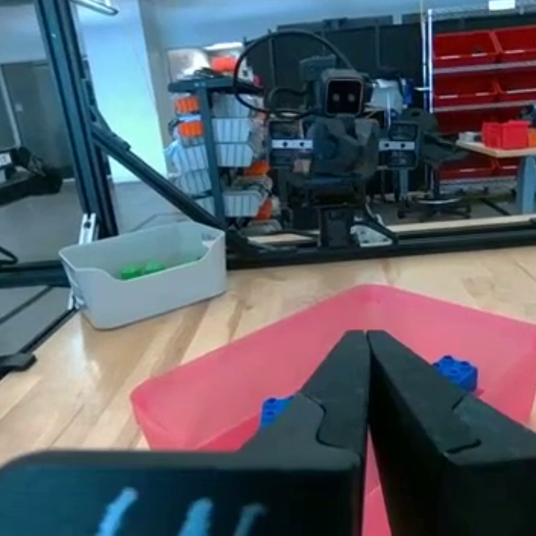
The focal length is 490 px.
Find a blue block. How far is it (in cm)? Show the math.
Location: (460, 368)
Opposite edges: (441, 360), (475, 381)
Apparent size = sqrt((475 - 441)**2 + (381 - 360)**2) = 40 px
True size ~ 3.2 cm
Distance from the camera = focal length * true size / apparent size = 490 * 3.2 / 40 = 39.2 cm
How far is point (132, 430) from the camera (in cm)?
39.6
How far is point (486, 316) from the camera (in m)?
0.389
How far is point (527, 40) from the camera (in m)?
4.046
